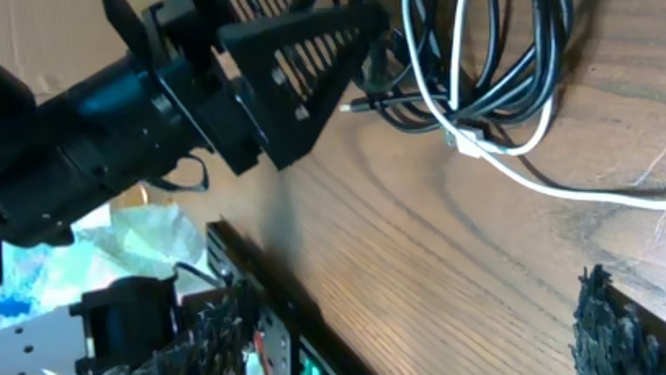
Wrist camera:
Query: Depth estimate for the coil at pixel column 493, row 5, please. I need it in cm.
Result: Estimated at 22.5 cm.
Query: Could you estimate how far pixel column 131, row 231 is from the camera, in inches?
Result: Somewhere near 40.6 in.
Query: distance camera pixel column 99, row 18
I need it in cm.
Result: Maybe 90.0 cm.
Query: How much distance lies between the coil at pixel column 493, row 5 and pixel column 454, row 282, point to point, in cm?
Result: About 14.4 cm apart.
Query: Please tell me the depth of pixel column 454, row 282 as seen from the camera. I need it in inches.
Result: 11.2 in from the camera.
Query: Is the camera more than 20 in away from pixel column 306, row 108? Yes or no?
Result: No.
